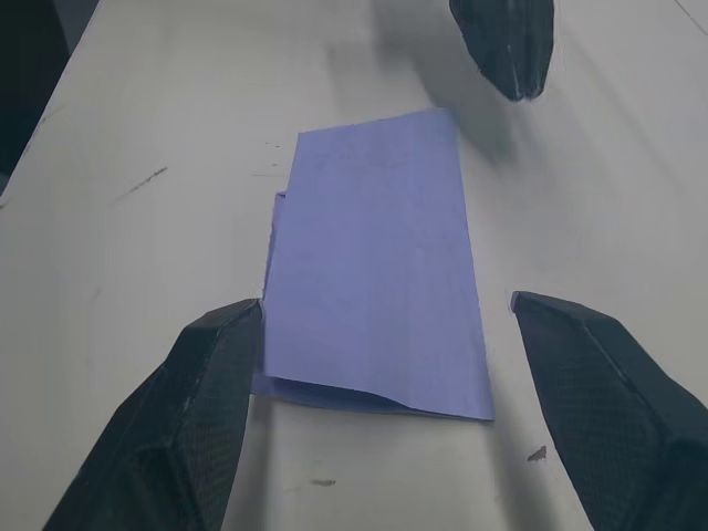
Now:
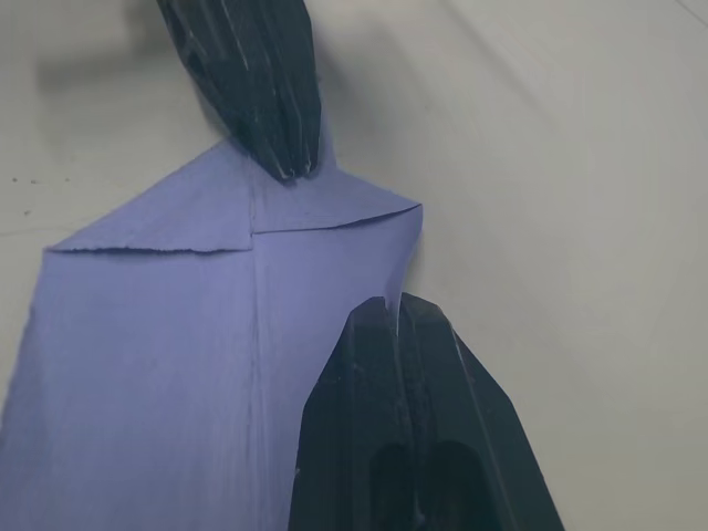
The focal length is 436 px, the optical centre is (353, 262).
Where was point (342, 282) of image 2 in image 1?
[483, 232]
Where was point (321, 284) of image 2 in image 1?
[468, 230]
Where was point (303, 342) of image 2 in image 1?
[455, 263]
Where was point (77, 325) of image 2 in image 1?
[311, 219]
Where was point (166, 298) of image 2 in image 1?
[367, 215]
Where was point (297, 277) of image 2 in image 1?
[452, 222]
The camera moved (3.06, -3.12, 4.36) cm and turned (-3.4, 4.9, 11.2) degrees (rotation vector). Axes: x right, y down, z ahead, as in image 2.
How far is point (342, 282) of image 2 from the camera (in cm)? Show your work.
Match in image 1: (483, 232)
Lens distortion: small
Corrected for the turn = (483, 232) rotated by (3.4, -4.9, -11.2) degrees = (434, 186)
Shift in y = 186 - 282 = -96 px
Pixels from centre = 186 - 262 = -76 px
Depth = (focal length · move down - pixels from centre · move ahead) / shift = (436 · (-3.12) - (-76) · 4.36) / (-96) = (-1360.32 - (-331.36)) / (-96) = -1028.96 / (-96) = 10.7 cm
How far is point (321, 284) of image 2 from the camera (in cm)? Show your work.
Match in image 1: (468, 230)
Lens distortion: small
Corrected for the turn = (468, 230) rotated by (3.4, -4.9, -11.2) degrees = (419, 187)
Shift in x = 419 - 321 = 98 px
Pixels from centre = 419 - 353 = 66 px
Depth = (focal length · move right - pixels from centre · move ahead) / shift = (436 · 3.06 - 66 · 4.36) / 98 = (1334.16 - 287.76) / 98 = 1046.4 / 98 = 10.7 cm
